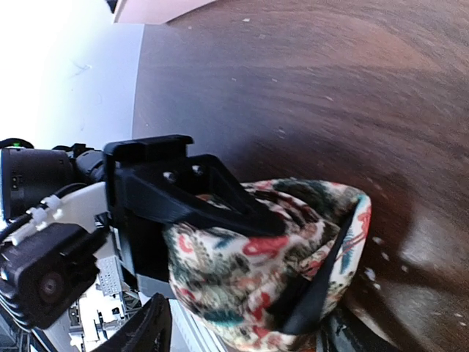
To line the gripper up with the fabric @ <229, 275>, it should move 5 mm left and 17 mm up.
